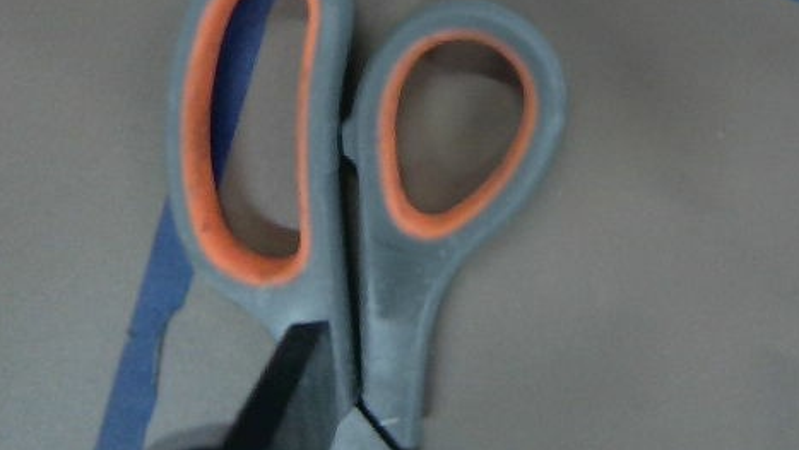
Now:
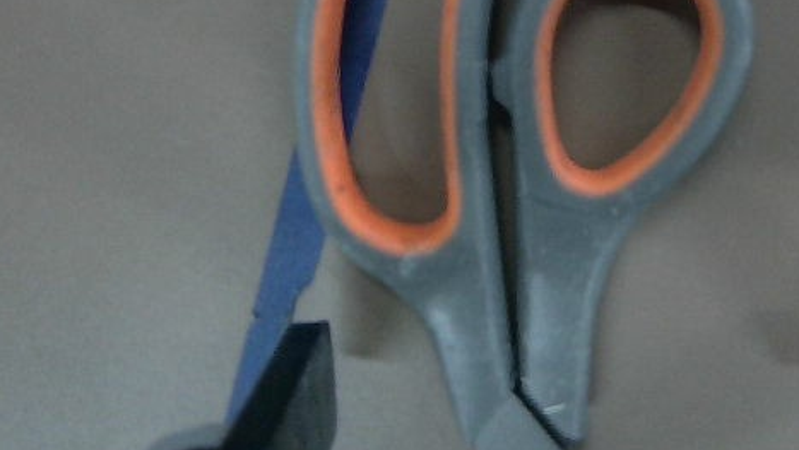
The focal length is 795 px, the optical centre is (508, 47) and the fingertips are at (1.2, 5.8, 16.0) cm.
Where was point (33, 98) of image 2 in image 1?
out of view
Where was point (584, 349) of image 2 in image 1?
[415, 371]
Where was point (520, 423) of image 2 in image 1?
[362, 432]
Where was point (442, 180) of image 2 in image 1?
[295, 222]
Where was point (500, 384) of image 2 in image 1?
[343, 399]
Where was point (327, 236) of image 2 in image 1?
[194, 269]
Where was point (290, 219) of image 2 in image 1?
[163, 251]
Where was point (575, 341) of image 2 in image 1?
[408, 364]
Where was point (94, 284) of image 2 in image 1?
out of view
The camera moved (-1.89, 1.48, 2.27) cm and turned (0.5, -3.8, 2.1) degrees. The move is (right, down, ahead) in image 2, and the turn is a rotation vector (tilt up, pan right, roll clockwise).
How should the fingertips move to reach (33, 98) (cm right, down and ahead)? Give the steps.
In image 1: out of view, so can't triangulate
Depth by eye: about 14.9 cm
Right of the camera = (x - centre x) * depth / focal length = (33 - 508) * 14.9 / 795 = -8.9 cm
Down from the camera = (y - centre y) * depth / focal length = (98 - 47) * 14.9 / 795 = 1.0 cm
Offset = (right, down, depth) - fingertips = (-8.9, 1.0, 14.9) - (1.2, 5.8, 16.0) = (-10.1, -4.8, -1.1) cm
Between the fingers? no
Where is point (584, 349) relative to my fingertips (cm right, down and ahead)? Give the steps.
In image 1: (415, 371)
Lens distortion: small
Without the rotation = (415, 371) rotated by (-0.5, 3.8, -2.1) degrees = (480, 380)
Disparity in x = 480 - 584 = -104 px
Pixels from centre = 480 - 508 = -28 px
Depth = (focal length * move right - pixels from centre * move ahead) / disparity = (795 * (-1.89) - (-28) * 2.27) / (-104) = (-1502.55 - (-63.56)) / (-104) = -1438.99 / (-104) = 13.8 cm
Right of the camera = (x - centre x) * depth / focal length = (584 - 508) * 13.8 / 795 = 1.3 cm
Down from the camera = (y - centre y) * depth / focal length = (349 - 47) * 13.8 / 795 = 5.2 cm
Offset = (right, down, depth) - fingertips = (1.3, 5.2, 13.8) - (1.2, 5.8, 16.0) = (0.1, -0.6, -2.2) cm
Between the fingers? yes
